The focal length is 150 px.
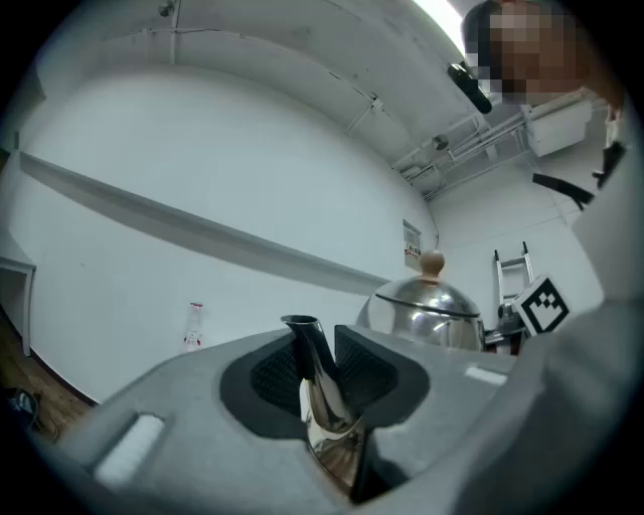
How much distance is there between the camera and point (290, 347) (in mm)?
89

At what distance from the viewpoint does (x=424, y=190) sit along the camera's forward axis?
2.17 m

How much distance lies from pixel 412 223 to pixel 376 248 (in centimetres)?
88.7

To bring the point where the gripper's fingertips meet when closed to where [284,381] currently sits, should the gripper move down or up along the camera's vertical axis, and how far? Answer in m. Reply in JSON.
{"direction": "down", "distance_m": 0.027}

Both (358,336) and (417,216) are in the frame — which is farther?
(417,216)

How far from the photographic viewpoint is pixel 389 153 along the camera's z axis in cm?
170.5

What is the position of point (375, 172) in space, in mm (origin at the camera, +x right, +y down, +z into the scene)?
(601, -942, 1542)

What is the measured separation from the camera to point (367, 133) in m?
1.50

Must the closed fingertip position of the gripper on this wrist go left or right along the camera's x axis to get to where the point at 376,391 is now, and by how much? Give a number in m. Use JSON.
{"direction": "right", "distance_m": 0.022}

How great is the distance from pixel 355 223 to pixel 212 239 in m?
0.99

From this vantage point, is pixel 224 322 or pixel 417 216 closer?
pixel 224 322

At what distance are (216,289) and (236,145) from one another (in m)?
0.91

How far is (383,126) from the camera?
1374mm

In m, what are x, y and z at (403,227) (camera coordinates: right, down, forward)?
(0.889, -0.308, 1.554)

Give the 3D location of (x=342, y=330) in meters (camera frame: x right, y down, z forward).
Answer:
(0.014, 0.053, 0.099)

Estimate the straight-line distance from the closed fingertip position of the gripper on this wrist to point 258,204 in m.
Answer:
0.85

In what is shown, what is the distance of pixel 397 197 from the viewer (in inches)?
65.87

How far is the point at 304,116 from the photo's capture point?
117.8cm

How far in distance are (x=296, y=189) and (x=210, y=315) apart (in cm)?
91.6

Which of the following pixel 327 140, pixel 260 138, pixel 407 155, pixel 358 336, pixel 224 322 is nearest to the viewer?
pixel 358 336

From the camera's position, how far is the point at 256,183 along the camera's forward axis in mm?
808

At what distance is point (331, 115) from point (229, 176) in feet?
4.72

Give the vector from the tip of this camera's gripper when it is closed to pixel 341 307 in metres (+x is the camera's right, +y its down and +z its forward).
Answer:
(0.137, 0.343, 1.011)

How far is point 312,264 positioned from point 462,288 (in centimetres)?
197.1

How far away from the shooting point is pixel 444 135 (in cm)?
122.1

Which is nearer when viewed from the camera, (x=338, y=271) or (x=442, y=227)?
(x=338, y=271)

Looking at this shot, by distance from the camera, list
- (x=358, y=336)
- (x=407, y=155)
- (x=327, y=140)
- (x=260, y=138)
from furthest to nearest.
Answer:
(x=407, y=155) → (x=327, y=140) → (x=260, y=138) → (x=358, y=336)
